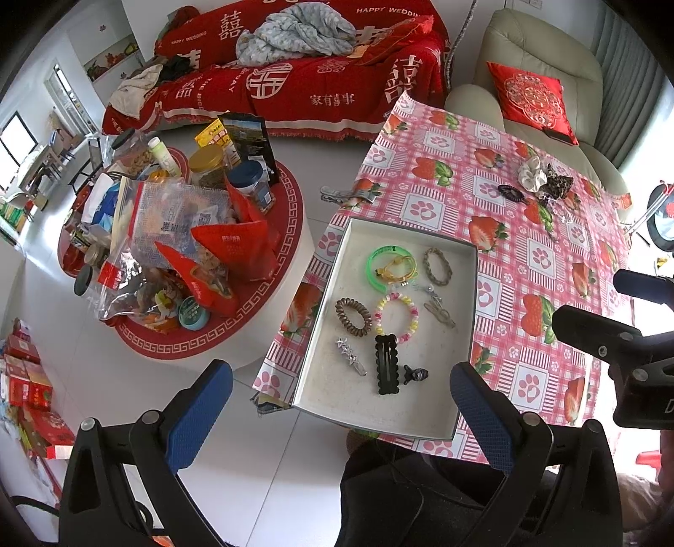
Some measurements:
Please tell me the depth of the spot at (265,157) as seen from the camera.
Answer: 0.644 m.
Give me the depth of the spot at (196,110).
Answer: 1.211 m.
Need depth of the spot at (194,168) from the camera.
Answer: 0.572 m.
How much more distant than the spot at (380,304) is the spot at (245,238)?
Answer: 0.115 m.
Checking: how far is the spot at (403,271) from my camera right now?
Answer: 0.385 m.
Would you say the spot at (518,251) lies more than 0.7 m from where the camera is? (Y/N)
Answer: N.
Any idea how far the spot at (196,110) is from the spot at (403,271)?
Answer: 1.752 m.
